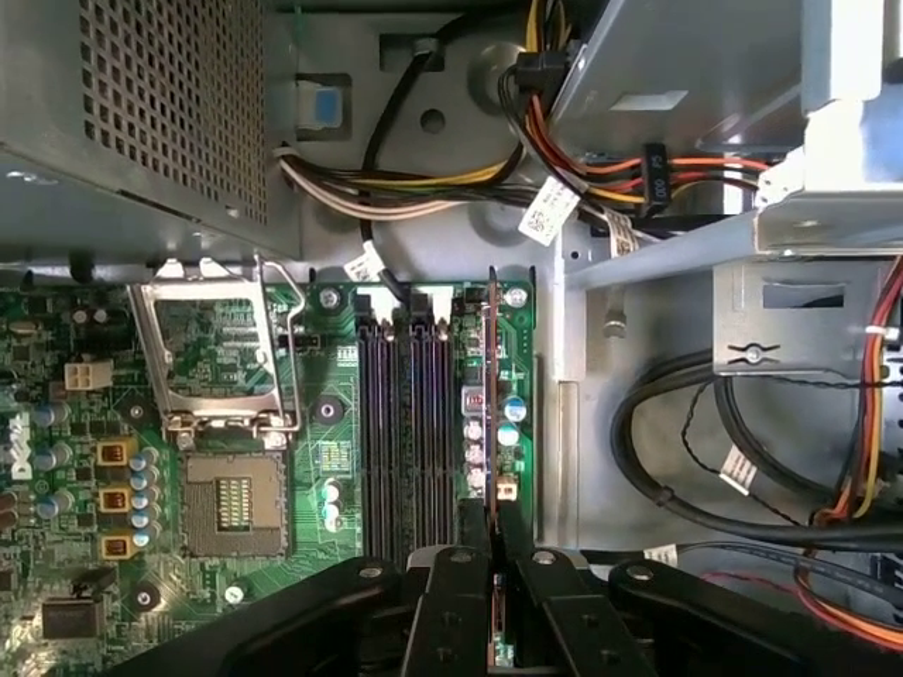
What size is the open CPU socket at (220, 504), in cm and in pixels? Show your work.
Real size ~ 4.0 cm
Edges: (184, 505), (286, 504)
Size in the image = sqrt((286 - 184)**2 + (505 - 504)**2) = 102 px
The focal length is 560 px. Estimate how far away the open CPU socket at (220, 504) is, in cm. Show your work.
Distance from the camera = focal length * real size / size in the image = 560 * 4.0 / 102 = 22.0 cm
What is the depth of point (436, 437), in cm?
21.2
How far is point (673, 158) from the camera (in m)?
0.197
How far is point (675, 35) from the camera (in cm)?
12.0
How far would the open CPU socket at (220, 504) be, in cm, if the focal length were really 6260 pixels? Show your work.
Distance from the camera = focal length * real size / size in the image = 6260 * 4.0 / 102 = 245.5 cm
